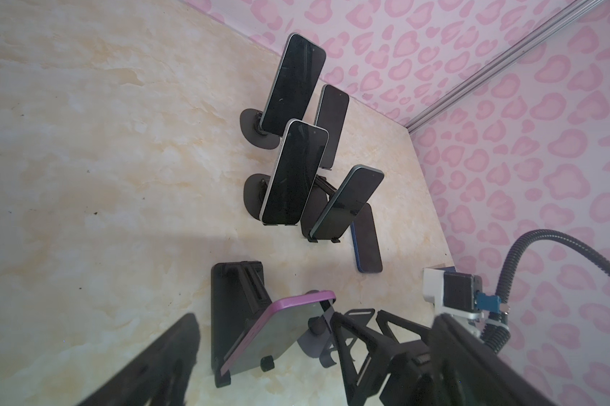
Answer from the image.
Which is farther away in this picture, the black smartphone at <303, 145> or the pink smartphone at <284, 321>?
The black smartphone.
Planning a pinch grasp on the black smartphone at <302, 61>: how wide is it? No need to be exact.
68mm.
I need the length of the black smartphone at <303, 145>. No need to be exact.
144mm.
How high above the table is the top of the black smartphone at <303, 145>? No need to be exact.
134mm.
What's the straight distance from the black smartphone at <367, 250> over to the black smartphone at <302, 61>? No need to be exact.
356mm.
